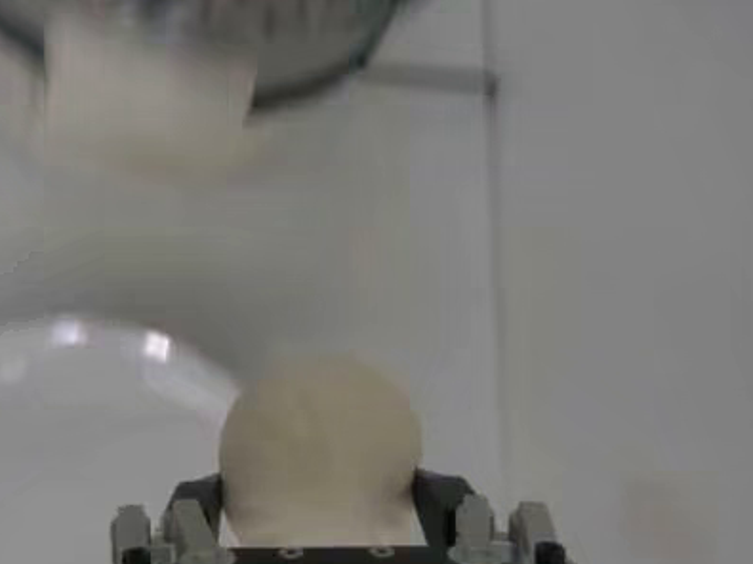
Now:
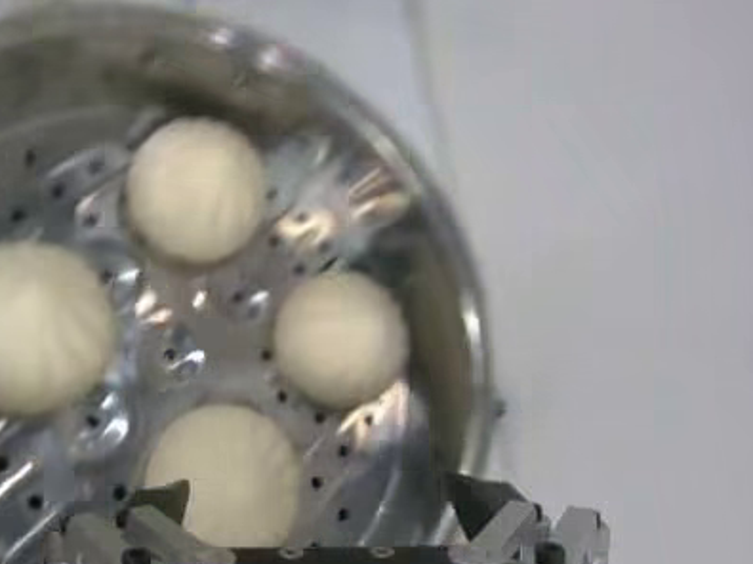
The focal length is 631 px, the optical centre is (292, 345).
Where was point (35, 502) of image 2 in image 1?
out of view
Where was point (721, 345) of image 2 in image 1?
out of view
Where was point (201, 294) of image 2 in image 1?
out of view
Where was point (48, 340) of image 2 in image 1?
out of view
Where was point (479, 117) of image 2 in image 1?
out of view
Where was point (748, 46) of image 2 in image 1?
out of view
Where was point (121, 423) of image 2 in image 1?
out of view
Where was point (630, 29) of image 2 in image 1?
out of view
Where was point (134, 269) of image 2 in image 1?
out of view
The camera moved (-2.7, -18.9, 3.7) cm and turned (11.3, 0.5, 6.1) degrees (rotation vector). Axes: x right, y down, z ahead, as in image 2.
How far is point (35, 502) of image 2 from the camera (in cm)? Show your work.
In image 1: out of view, so can't triangulate
Depth ≈ 28.1 cm
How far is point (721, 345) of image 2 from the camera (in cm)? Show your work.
In image 1: out of view, so can't triangulate
Depth ≈ 40.6 cm
